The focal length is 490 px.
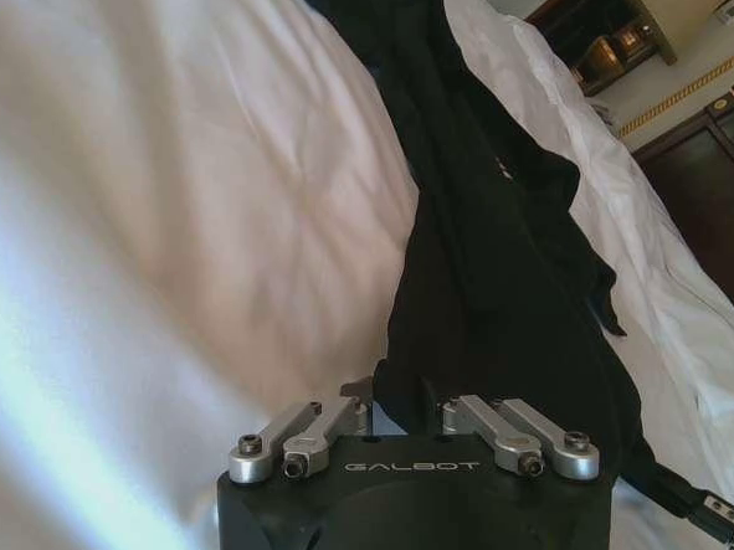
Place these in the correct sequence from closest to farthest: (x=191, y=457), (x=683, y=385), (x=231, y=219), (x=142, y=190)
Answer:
(x=191, y=457) < (x=142, y=190) < (x=231, y=219) < (x=683, y=385)

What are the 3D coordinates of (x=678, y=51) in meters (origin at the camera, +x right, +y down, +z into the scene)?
(1.431, -1.027, 2.226)

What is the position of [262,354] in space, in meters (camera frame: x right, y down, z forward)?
(-0.039, 0.030, 0.182)

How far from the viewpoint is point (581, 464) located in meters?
0.125

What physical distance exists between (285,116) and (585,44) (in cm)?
376.6

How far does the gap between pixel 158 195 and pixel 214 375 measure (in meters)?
0.079

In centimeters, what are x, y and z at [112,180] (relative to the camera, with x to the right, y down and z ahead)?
(-9.4, -3.5, 18.0)

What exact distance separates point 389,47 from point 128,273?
365 millimetres

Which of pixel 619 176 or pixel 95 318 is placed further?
pixel 619 176

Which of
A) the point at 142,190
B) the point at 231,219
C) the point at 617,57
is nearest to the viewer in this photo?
the point at 142,190

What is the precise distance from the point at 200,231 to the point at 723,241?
2131 millimetres

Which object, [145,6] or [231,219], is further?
[145,6]

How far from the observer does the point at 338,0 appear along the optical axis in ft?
1.309

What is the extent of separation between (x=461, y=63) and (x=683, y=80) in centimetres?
228.9

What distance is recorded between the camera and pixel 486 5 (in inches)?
53.23

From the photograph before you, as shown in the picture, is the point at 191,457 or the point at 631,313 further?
the point at 631,313

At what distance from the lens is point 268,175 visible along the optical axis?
0.242 m

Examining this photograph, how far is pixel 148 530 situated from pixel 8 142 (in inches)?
4.98

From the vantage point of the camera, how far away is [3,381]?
125 millimetres

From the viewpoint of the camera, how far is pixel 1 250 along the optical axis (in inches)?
5.41

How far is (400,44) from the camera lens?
0.470m

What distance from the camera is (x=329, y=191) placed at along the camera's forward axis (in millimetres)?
270

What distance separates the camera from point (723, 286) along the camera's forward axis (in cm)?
173.4
